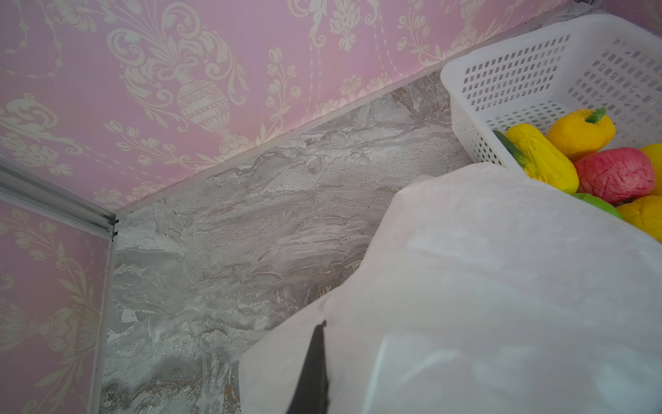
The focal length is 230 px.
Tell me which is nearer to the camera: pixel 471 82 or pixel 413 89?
pixel 471 82

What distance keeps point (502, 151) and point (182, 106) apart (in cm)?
49.4

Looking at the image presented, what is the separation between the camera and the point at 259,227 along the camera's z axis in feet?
1.347

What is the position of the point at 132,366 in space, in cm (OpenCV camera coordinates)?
(-28.9, 22.5, 34.2)

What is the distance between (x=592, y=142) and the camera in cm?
31.5

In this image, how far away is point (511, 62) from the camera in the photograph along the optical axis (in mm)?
357

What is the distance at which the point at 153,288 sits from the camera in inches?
15.54

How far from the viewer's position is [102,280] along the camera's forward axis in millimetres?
473

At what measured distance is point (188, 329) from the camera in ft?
1.155

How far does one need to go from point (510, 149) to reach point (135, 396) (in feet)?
2.058

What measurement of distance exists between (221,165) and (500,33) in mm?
700

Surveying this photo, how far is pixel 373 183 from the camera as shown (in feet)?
1.341

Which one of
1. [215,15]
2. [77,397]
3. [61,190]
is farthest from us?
[61,190]

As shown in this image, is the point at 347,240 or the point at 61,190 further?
the point at 61,190

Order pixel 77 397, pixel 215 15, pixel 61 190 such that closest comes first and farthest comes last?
pixel 215 15 → pixel 77 397 → pixel 61 190

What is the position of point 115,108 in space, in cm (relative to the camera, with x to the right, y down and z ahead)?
(-34.2, -14.2, 37.2)

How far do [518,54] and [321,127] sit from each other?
0.340 m

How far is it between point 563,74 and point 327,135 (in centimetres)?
40.8

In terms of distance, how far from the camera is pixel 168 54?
13.62 inches

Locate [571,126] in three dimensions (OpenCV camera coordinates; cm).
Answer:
(33.8, -9.9, 32.2)

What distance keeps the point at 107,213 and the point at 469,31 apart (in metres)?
0.871

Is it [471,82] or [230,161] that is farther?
[230,161]

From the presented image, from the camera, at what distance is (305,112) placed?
0.508 meters
